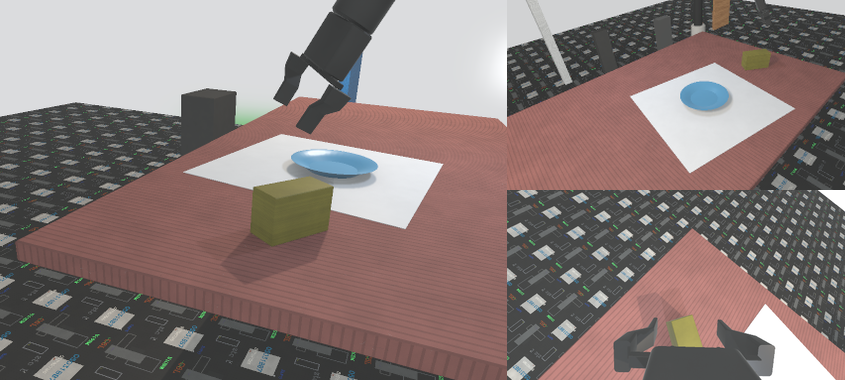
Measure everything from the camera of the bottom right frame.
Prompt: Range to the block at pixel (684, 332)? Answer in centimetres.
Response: Looking through the camera, the block at pixel (684, 332) is about 25.6 centimetres away.

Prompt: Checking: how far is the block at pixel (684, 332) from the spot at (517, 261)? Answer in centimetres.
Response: The actual distance between the block at pixel (684, 332) and the spot at (517, 261) is close to 164.9 centimetres.

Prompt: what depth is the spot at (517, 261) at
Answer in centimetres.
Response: In camera coordinates, the spot at (517, 261) has a depth of 109.6 centimetres.

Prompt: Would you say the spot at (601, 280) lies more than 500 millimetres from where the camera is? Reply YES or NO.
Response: YES

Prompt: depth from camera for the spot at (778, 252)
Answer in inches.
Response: From the viewpoint of this photo, the spot at (778, 252) is 75.8 inches away.

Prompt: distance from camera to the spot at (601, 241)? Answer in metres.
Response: The camera is separated from the spot at (601, 241) by 1.328 metres.

